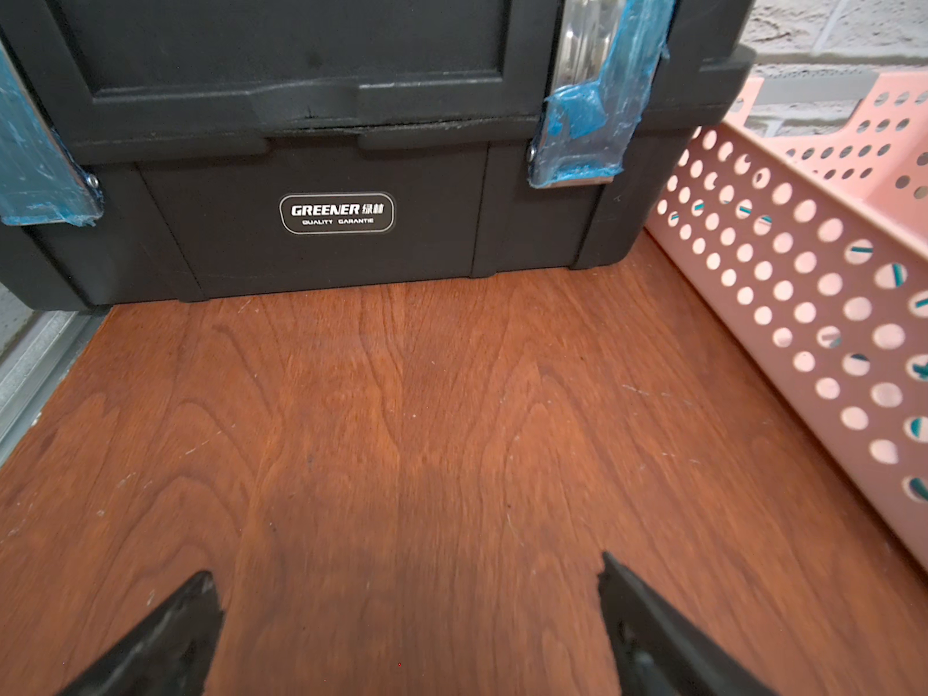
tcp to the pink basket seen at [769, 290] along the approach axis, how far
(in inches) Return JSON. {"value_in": 5.0}
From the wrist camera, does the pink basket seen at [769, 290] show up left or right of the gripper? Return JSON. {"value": "right"}
